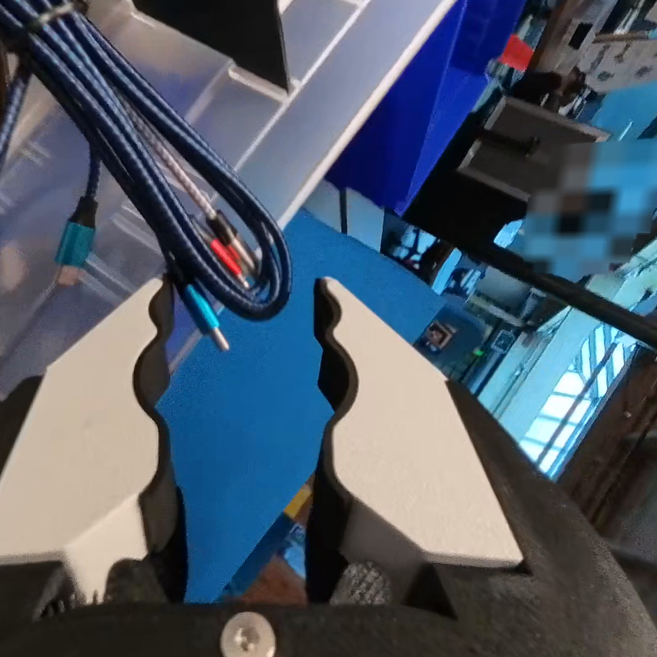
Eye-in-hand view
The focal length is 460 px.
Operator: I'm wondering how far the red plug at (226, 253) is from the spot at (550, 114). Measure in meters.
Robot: 1.561
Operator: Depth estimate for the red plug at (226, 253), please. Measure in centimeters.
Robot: 13.6
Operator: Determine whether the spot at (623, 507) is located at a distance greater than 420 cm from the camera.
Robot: Yes.
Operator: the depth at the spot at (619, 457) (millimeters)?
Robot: 5579
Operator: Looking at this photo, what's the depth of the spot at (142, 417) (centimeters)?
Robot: 7.9
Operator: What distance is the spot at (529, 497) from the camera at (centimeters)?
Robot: 7.9
